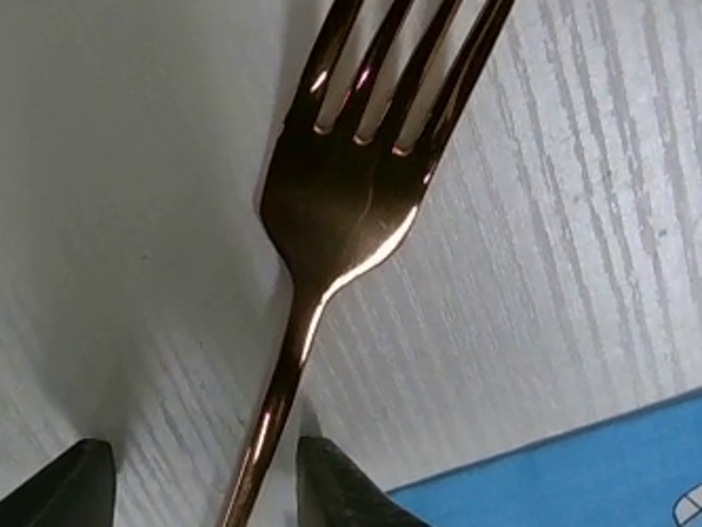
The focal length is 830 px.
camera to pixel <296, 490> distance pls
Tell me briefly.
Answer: In camera coordinates, pixel <296, 490> has a depth of 5.9 in.
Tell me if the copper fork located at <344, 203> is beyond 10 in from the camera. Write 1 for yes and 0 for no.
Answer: 0
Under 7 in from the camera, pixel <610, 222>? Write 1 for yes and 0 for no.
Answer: 1
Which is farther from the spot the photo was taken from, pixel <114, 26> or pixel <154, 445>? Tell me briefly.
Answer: Depth comparison of pixel <114, 26> and pixel <154, 445>: the farther is pixel <154, 445>.
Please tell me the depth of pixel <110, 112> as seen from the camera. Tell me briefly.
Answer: The depth of pixel <110, 112> is 4.7 in.
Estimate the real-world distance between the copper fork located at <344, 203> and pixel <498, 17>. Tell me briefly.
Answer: The distance of the copper fork located at <344, 203> from pixel <498, 17> is about 1.3 in.
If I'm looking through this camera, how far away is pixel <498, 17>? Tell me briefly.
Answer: Along the camera's viewing axis, pixel <498, 17> is 4.7 in out.
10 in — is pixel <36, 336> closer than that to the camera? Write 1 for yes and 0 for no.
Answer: 1
